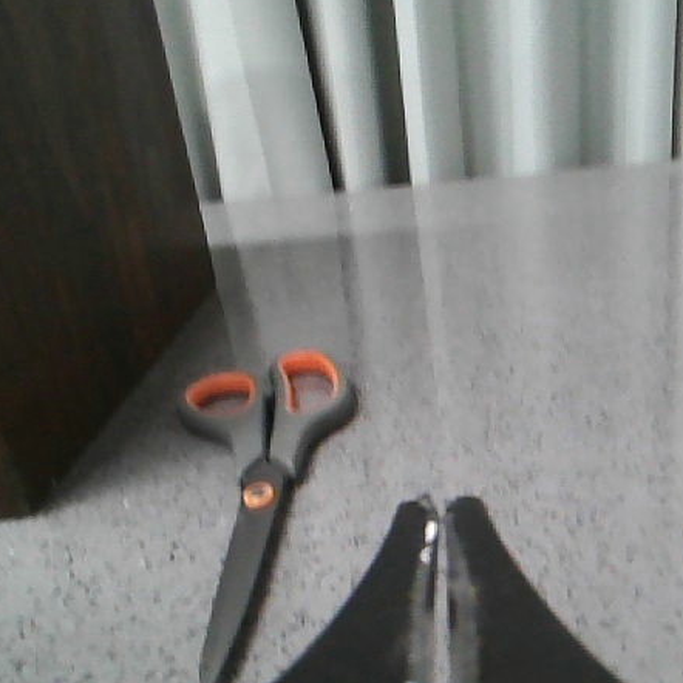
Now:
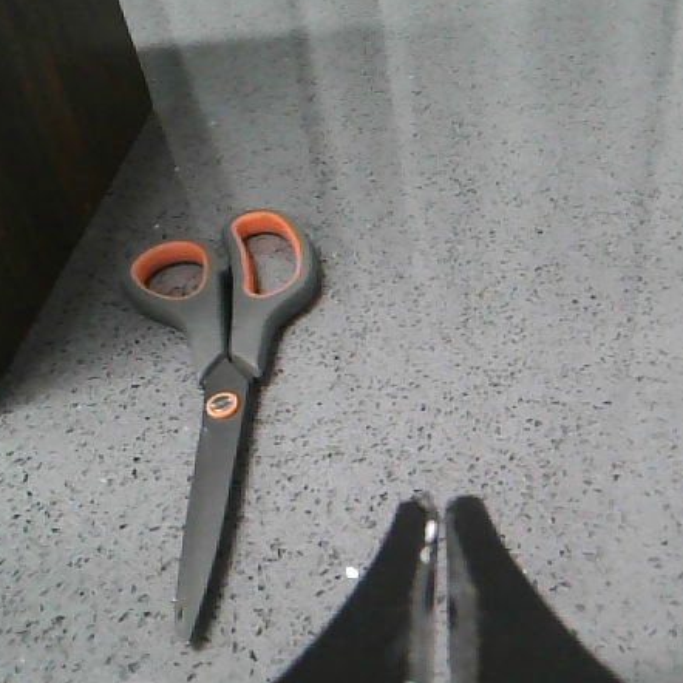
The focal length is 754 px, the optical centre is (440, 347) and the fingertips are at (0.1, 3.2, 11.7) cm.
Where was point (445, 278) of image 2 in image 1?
[468, 403]
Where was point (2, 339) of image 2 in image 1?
[64, 447]
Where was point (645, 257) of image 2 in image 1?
[652, 386]
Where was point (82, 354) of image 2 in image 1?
[134, 463]
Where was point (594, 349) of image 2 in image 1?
[606, 456]
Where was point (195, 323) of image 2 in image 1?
[239, 434]
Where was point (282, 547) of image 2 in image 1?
[306, 617]
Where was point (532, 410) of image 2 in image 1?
[548, 504]
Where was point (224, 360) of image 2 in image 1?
[263, 462]
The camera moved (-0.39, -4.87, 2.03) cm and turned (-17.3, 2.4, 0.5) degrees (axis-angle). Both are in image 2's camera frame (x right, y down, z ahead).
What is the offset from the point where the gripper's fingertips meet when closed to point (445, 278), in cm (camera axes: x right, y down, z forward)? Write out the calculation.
Same point in image 1: (468, 403)
Lens distortion: small
With the camera's turn undone = (468, 403) rotated by (17.3, -2.4, -0.5) degrees = (436, 172)
Parallax in y = 172 - 278 = -106 px
Pixels from centre = 172 - 347 = -175 px
Depth = (focal length * move down - pixels from centre * move ahead) / parallax = (754 * (-4.87) - (-175) * 2.03) / (-106) = (-3671.98 - (-355.25)) / (-106) = -3316.73 / (-106) = 31.3 cm
Right of the camera = (x - centre x) * depth / focal length = (445 - 440) * 31.3 / 754 = 0.2 cm
Down from the camera = (y - centre y) * depth / focal length = (278 - 347) * 31.3 / 754 = -2.9 cm
Offset = (right, down, depth) - fingertips = (0.2, -2.9, 31.3) - (0.1, 3.2, 11.7) = (0.1, -6.1, 19.6) cm
Between the fingers? no
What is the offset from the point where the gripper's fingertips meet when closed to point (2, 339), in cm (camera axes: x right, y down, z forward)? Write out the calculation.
Same point in image 1: (64, 447)
Lens distortion: small
With the camera's turn undone = (64, 447) rotated by (17.3, -2.4, -0.5) degrees = (21, 221)
Parallax in y = 221 - 339 = -118 px
Pixels from centre = 221 - 347 = -126 px
Depth = (focal length * move down - pixels from centre * move ahead) / parallax = (754 * (-4.87) - (-126) * 2.03) / (-118) = (-3671.98 - (-255.78)) / (-118) = -3416.2 / (-118) = 29.0 cm
Right of the camera ≈ -16.7 cm
Down from the camera ≈ -0.3 cm
Offset = (right, down, depth) - fingertips = (-16.7, -0.3, 29.0) - (0.1, 3.2, 11.7) = (-16.8, -3.5, 17.3) cm
Between the fingers? no
